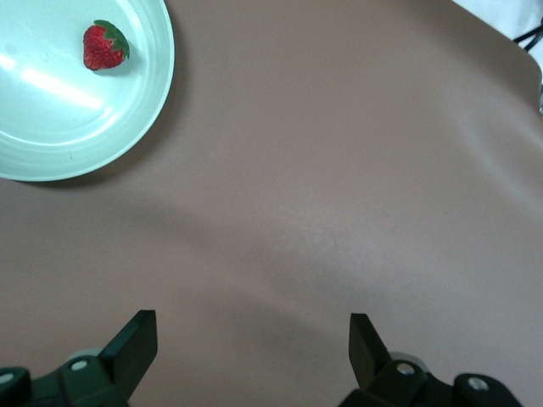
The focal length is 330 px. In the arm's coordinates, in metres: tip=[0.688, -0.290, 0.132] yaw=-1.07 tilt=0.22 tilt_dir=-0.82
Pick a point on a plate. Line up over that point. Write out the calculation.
Plate: at (70, 118)
Spot straight below the gripper: (231, 271)
Gap right in the image ≈ -0.126 m
Gap up in the image ≈ 0.133 m
Image right, in the arm's axes = (cos(yaw), sin(yaw)) = (cos(-1.07), sin(-1.07)) = (0.480, -0.877)
Image up, in the arm's axes = (-sin(yaw), cos(yaw)) = (0.877, 0.480)
Move = gap right * image right + gap up * image up = -0.126 * (0.480, -0.877) + 0.133 * (0.877, 0.480) = (0.056, 0.174) m
New position = tip + move = (0.688, -0.290) + (0.056, 0.174) = (0.744, -0.116) m
Distance to move = sqrt(0.056^2 + 0.174^2) = 0.183 m
Lined up to begin with (within 0.02 m)? 0.183 >= 0.02, so no
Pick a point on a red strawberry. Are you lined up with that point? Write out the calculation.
Red strawberry: at (106, 50)
Spot straight below the gripper: (231, 271)
Gap right in the image ≈ -0.093 m
Gap up in the image ≈ 0.181 m
Image right, in the arm's axes = (cos(yaw), sin(yaw)) = (cos(-1.07), sin(-1.07)) = (0.480, -0.877)
Image up, in the arm's axes = (-sin(yaw), cos(yaw)) = (0.877, 0.480)
Move = gap right * image right + gap up * image up = -0.093 * (0.480, -0.877) + 0.181 * (0.877, 0.480) = (0.114, 0.168) m
New position = tip + move = (0.688, -0.290) + (0.114, 0.168) = (0.802, -0.122) m
Distance to move = sqrt(0.114^2 + 0.168^2) = 0.203 m
Lined up (within 0.02 m)? 0.203 >= 0.02, so no
